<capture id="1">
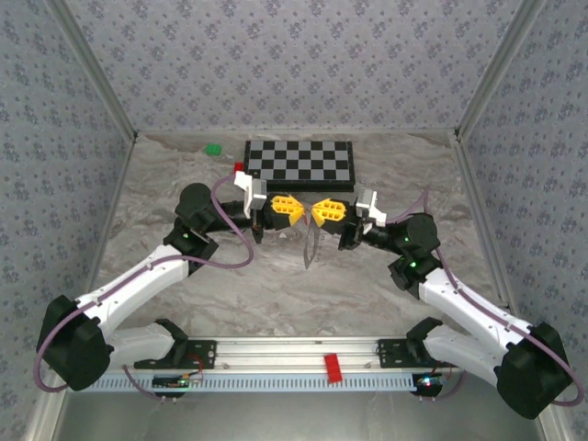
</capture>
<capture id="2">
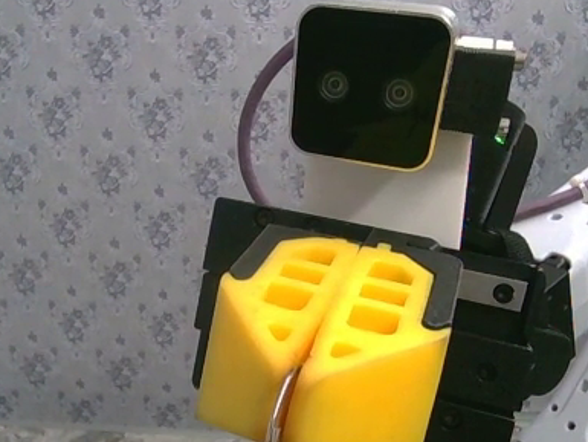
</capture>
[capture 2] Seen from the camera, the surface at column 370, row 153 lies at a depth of 17.4 cm.
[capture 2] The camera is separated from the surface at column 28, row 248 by 72.0 cm.
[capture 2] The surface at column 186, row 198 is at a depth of 70.5 cm.
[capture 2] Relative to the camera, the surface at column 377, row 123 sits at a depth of 17.1 cm.
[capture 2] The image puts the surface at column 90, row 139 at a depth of 68.8 cm.
